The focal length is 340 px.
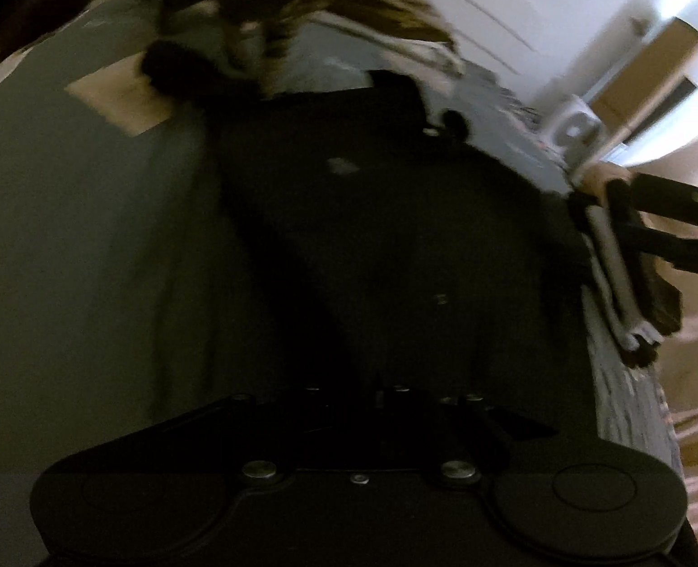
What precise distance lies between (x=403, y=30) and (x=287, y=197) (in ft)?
2.813

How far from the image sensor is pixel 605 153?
49.08 inches

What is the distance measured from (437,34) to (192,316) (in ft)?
3.779

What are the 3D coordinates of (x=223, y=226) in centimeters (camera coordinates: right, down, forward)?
(-10.5, -4.8, 26.8)

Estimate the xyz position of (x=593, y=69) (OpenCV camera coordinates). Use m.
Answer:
(1.348, -1.208, 1.212)

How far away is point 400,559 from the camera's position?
3.7cm

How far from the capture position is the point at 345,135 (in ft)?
1.283

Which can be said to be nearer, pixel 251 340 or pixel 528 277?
pixel 251 340

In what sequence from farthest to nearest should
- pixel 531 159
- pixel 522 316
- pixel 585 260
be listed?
1. pixel 531 159
2. pixel 585 260
3. pixel 522 316

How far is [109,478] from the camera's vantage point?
1.83 inches

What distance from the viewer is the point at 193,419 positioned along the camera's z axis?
0.076 m

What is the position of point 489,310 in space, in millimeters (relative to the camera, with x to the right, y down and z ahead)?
(157, 30, 354)

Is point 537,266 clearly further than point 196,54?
Yes

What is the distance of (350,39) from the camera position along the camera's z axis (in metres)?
0.731

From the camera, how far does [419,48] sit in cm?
84.0

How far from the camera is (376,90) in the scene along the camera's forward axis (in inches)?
16.58

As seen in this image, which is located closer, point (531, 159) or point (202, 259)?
point (202, 259)

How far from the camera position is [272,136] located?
0.338 m

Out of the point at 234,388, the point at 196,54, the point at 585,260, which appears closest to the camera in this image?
the point at 234,388

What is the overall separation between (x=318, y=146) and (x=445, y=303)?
22.1 centimetres

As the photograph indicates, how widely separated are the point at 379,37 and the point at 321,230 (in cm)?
82.3

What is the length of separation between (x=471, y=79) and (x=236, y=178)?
1181 millimetres

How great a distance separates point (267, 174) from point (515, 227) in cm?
37.6
